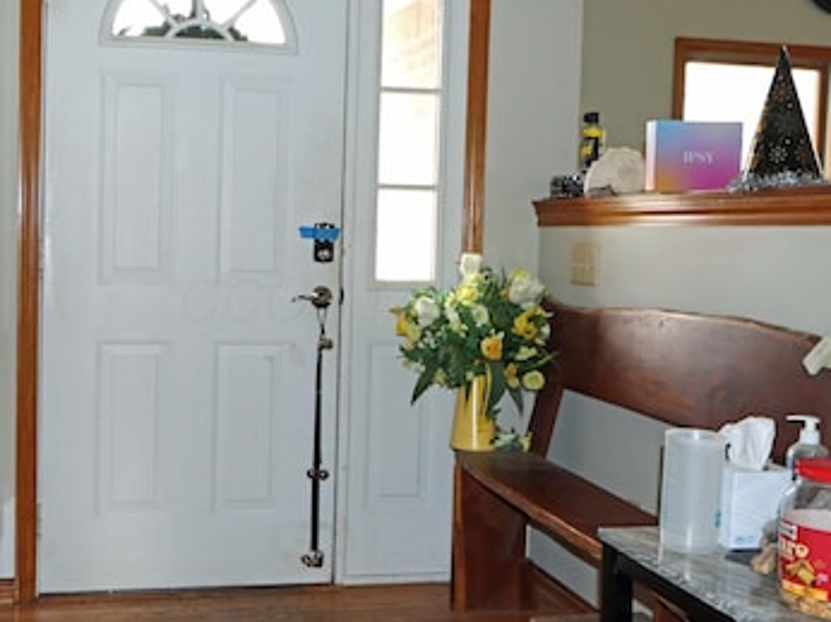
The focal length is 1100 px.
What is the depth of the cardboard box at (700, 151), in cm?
283.2
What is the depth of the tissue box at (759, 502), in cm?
170.5
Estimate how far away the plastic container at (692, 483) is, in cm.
175.1
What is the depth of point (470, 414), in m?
3.277
